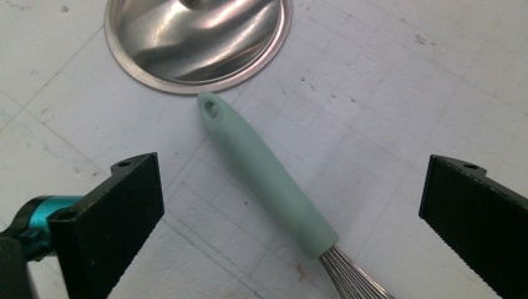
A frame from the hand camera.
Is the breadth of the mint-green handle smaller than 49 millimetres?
yes
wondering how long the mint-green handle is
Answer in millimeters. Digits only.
129
